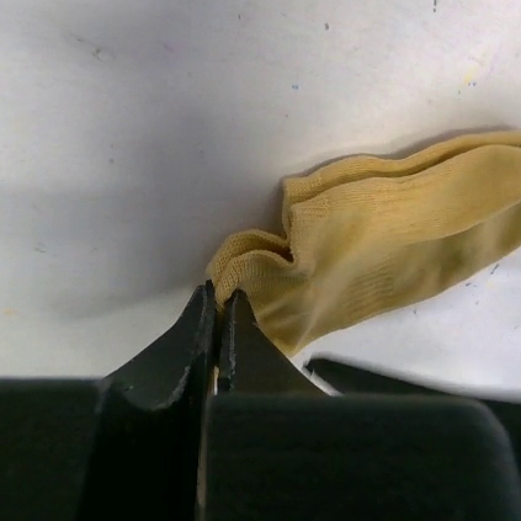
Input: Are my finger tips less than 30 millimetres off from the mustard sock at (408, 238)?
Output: No.
